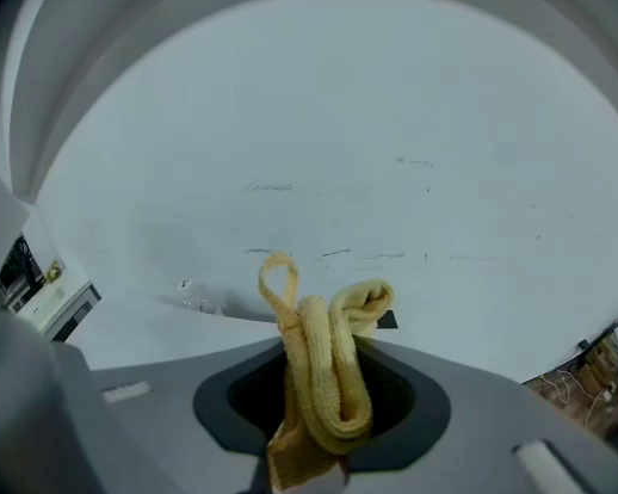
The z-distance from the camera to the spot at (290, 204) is 23.3 centimetres.
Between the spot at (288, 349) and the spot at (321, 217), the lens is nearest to the spot at (288, 349).
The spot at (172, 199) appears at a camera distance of 26.6 centimetres.
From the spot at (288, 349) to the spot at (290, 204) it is 18.4 centimetres.
